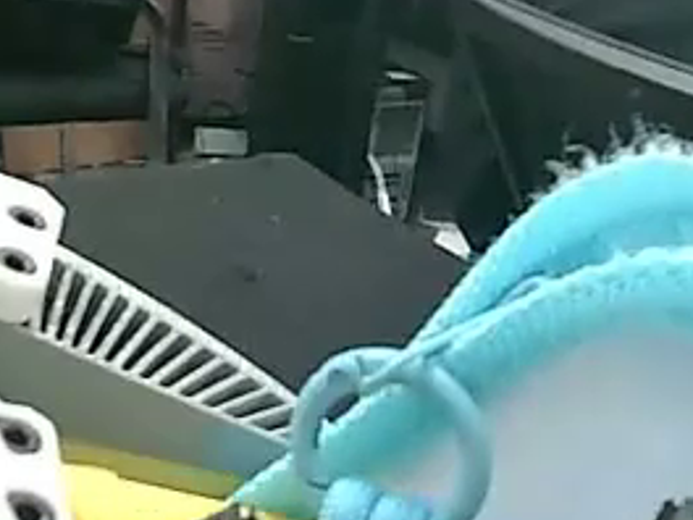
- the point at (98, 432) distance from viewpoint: 17 cm
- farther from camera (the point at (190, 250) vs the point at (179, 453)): The point at (190, 250)
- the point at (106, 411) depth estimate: 17 cm
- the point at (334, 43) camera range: 224 cm
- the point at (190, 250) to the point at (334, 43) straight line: 167 cm
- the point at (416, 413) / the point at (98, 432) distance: 5 cm
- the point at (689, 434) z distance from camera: 17 cm
